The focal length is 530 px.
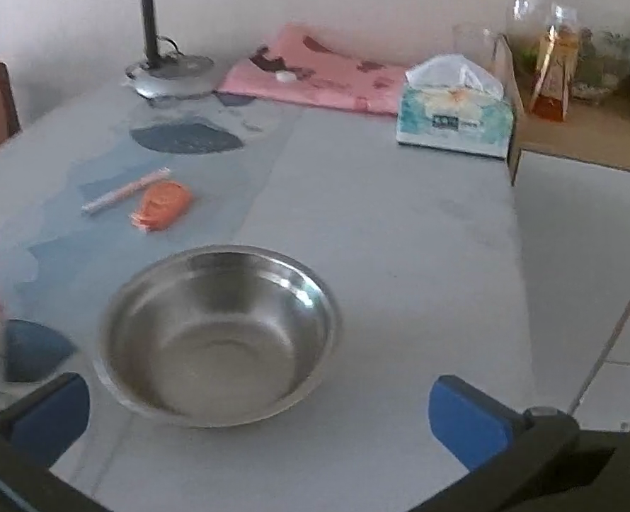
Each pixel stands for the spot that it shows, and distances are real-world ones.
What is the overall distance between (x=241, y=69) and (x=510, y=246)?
0.606 metres

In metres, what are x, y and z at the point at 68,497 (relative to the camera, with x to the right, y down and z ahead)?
(-0.032, 0.032, 0.059)

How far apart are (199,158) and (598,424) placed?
3.368 feet

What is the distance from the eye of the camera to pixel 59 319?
1.510 feet

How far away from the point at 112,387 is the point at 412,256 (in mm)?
333

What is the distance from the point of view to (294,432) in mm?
381

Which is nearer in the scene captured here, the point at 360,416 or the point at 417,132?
the point at 360,416

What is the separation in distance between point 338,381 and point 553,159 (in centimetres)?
50.0

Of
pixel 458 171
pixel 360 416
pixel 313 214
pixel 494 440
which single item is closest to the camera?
pixel 494 440

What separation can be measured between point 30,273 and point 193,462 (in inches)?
11.78

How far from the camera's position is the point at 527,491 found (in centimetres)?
6.9

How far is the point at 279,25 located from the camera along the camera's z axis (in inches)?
40.14

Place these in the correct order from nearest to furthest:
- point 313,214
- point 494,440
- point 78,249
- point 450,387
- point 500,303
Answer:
point 494,440 → point 450,387 → point 500,303 → point 78,249 → point 313,214

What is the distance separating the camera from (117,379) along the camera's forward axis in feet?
1.144

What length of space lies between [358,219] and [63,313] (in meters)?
0.334

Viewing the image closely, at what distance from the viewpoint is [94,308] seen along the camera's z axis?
475 millimetres

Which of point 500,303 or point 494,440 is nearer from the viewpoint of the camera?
point 494,440

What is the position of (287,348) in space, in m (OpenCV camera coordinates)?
(-0.023, 0.078, 0.442)

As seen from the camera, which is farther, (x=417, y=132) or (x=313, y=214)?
(x=417, y=132)

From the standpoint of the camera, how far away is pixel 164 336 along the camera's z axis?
17.46 inches

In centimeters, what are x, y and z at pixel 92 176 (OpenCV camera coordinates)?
(-30.1, -10.9, 66.7)

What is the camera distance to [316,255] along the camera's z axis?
0.547m

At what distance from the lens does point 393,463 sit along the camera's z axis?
36.2cm
